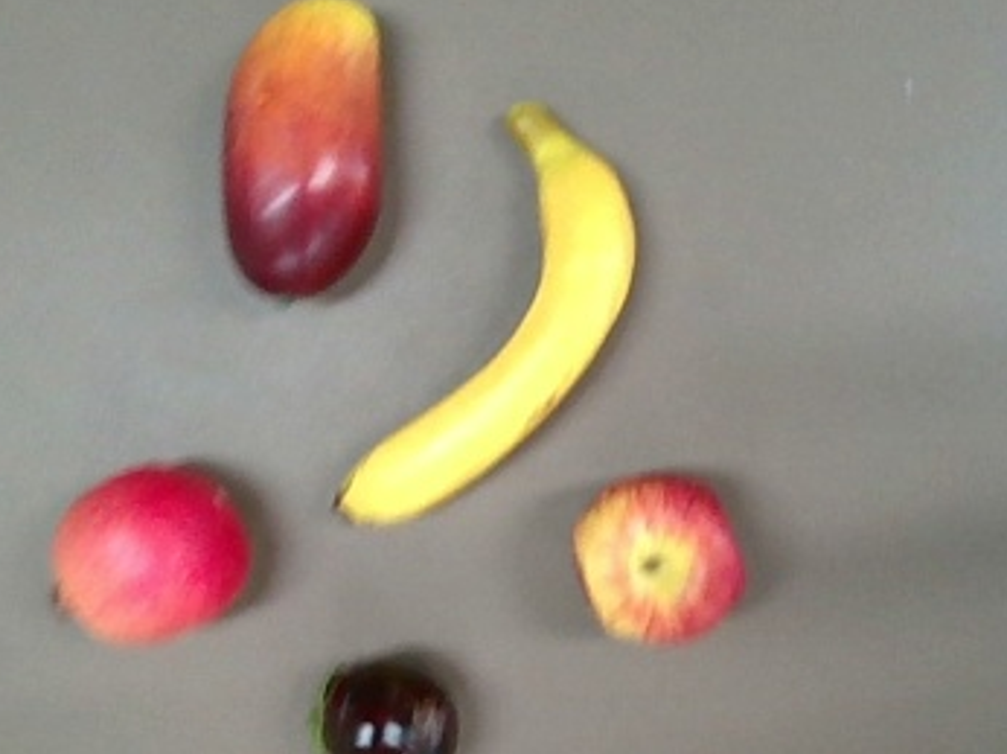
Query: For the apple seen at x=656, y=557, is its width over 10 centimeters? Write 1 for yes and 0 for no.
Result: 0
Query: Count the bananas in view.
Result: One banana
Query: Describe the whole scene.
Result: Several pieces of fruit or produce are spread out on a plain grey surface, seen from above. A yellow banana lies in the middle, with a long red and orange mango-like fruit at the upper left, a round pinkish-red fruit at the lower left and a red and yellow apple at the lower right. A dark, shiny round item with a bit of green is partly cut off at the bottom edge.
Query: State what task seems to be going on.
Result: The items are laid out apart on a surface, perhaps ready to be picked up, but no action is visible.
